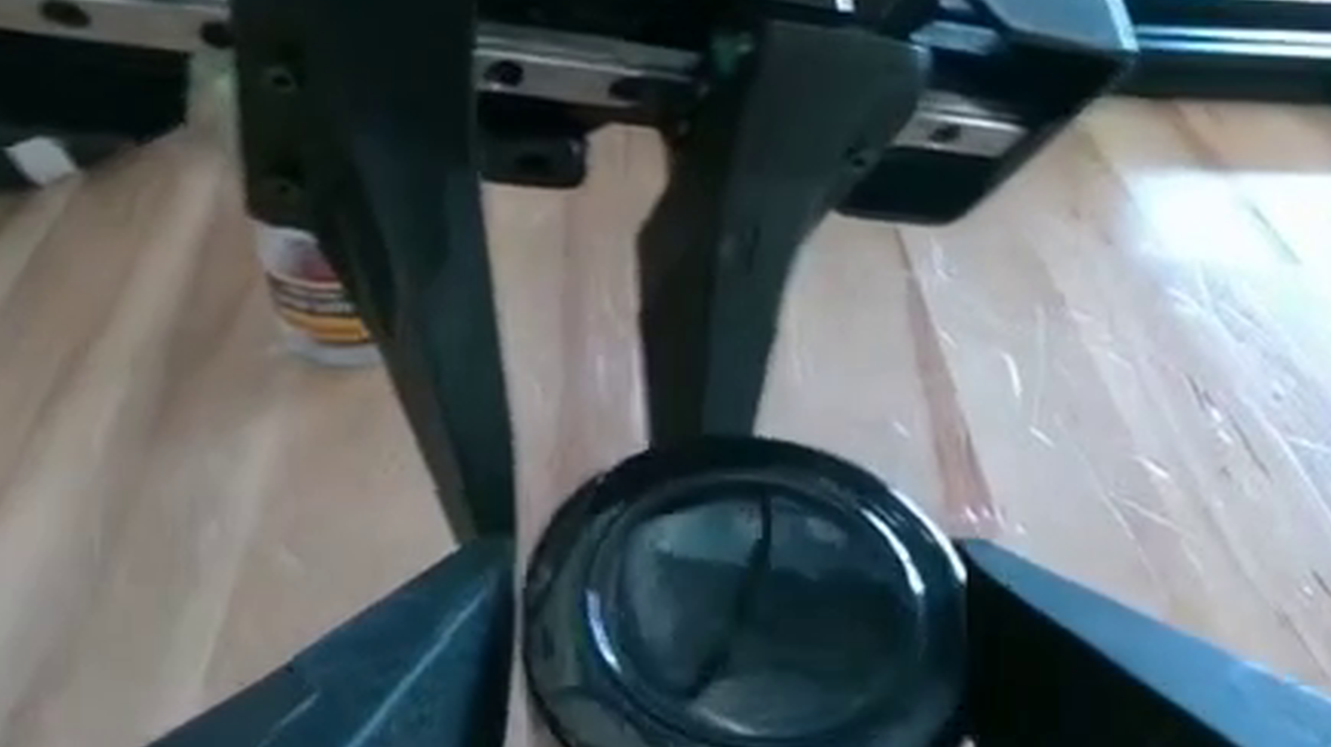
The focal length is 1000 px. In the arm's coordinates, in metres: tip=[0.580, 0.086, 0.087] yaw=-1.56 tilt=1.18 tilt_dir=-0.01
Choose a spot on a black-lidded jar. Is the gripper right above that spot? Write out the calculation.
Black-lidded jar: at (745, 656)
Spot straight below the gripper: (739, 580)
Offset right in the image ≈ -0.002 m
Offset up in the image ≈ -0.016 m
Image right, in the arm's axes = (cos(yaw), sin(yaw)) = (cos(-1.56), sin(-1.56)) = (0.011, -1.000)
Image up, in the arm's axes = (-sin(yaw), cos(yaw)) = (1.000, 0.011)
Move = offset right * image right + offset up * image up = -0.002 * (0.011, -1.000) + (-0.016) * (1.000, 0.011) = (-0.016, 0.002) m
Target = tip + move = (0.580, 0.086) + (-0.016, 0.002) = (0.564, 0.088) m
Length of the move = sqrt((-0.016)^2 + 0.002^2) = 0.016 m
Lined up (within 0.02 m)? 0.016 < 0.02, so yes
